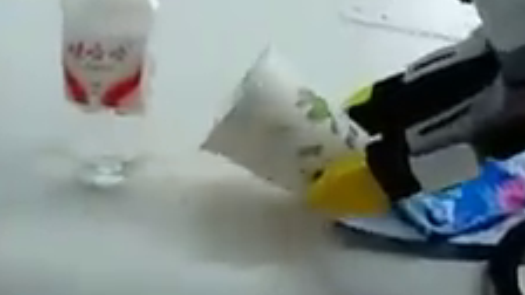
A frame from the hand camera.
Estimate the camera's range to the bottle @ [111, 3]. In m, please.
I'd estimate 0.229m.
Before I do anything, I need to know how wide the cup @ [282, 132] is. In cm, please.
6.0cm wide.
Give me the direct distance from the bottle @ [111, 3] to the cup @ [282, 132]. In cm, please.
Estimated: 10.7cm.
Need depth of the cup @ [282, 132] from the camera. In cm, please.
Depth: 24.8cm.
